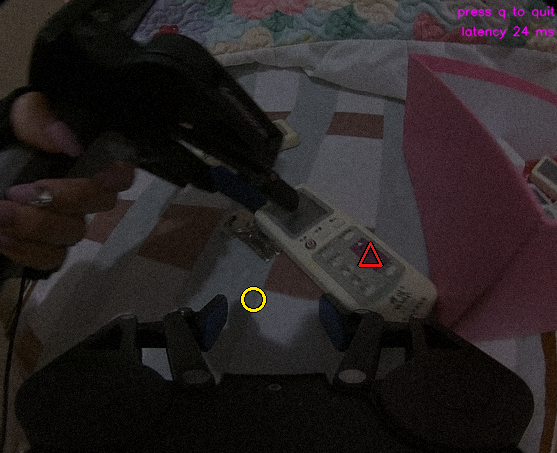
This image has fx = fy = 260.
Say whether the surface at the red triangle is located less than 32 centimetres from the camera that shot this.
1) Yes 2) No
1) Yes
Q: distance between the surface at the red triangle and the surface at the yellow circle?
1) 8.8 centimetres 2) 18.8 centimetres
1) 8.8 centimetres
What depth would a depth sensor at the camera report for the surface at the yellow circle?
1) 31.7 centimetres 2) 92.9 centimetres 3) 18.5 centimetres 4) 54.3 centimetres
3) 18.5 centimetres
